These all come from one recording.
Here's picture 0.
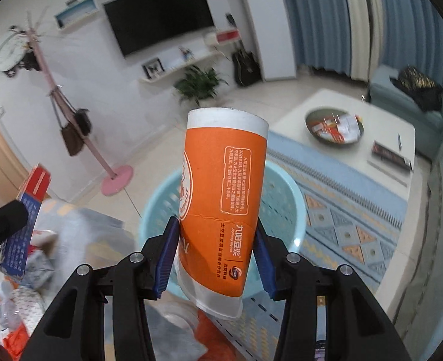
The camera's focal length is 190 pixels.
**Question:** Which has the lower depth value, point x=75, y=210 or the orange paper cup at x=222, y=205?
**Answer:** The orange paper cup at x=222, y=205 sits closer.

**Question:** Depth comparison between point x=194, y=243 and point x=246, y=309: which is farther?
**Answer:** Point x=246, y=309, it's more distant.

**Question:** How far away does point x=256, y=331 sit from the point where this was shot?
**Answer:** Approximately 32.9 cm.

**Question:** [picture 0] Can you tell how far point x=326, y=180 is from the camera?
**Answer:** I'd say 56.0 cm.

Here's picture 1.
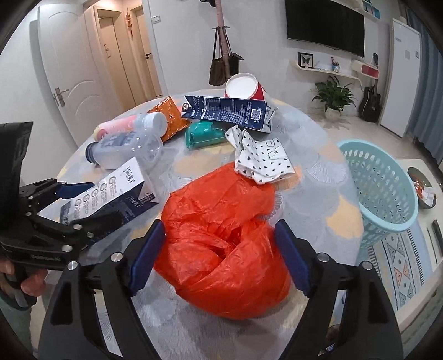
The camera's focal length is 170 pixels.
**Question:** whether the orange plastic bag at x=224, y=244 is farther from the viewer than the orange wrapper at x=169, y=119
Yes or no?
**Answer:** no

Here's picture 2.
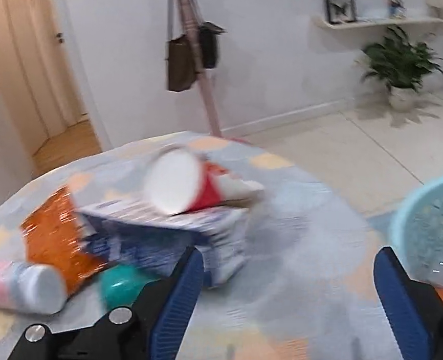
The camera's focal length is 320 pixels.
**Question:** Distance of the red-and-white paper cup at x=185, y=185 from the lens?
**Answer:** It's roughly 21.7 cm from the lens.

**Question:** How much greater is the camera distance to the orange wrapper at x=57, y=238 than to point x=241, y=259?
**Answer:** 4.5 cm behind.

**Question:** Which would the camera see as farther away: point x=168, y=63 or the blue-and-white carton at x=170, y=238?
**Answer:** It would be point x=168, y=63.

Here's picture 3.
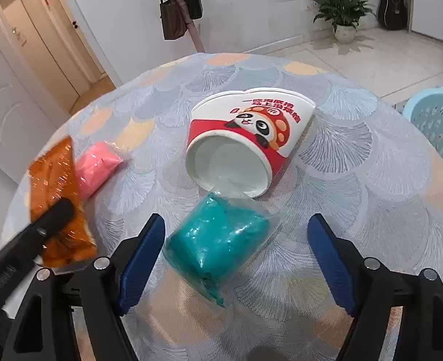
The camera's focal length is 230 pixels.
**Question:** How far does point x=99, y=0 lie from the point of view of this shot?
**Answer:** I'd estimate 97.1 cm.

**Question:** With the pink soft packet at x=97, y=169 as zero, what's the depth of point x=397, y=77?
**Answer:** About 89.7 cm.

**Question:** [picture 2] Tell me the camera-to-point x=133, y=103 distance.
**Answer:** It's roughly 176.6 cm from the lens.

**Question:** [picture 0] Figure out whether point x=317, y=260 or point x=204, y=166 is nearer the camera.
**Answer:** Point x=204, y=166 is closer.

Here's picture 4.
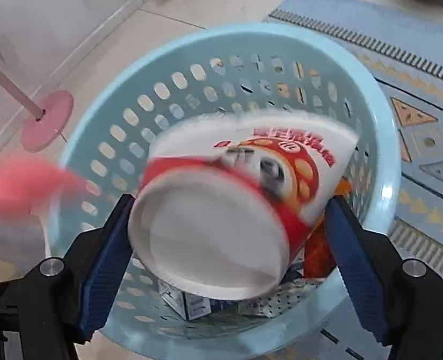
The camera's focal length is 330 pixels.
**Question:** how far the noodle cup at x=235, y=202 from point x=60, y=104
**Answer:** 166.2 cm

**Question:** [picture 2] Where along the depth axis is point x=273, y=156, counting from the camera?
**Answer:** 32.6 cm or so.

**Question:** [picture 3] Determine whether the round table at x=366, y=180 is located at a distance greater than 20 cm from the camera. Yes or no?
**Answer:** no

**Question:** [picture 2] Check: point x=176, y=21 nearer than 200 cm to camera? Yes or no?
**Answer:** yes

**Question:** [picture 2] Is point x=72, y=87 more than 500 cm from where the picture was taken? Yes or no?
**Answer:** no

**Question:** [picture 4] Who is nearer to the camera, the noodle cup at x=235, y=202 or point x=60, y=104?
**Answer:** The noodle cup at x=235, y=202 is closer to the camera.

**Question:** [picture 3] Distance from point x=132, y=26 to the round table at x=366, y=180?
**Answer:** That's roughly 167.8 cm.

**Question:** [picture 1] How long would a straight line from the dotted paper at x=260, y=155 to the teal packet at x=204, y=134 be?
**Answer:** approx 8.7 cm

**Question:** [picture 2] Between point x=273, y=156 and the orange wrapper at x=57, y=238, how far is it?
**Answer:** ~23.4 cm

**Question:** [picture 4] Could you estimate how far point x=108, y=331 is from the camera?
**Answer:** I'd say 18.3 cm.

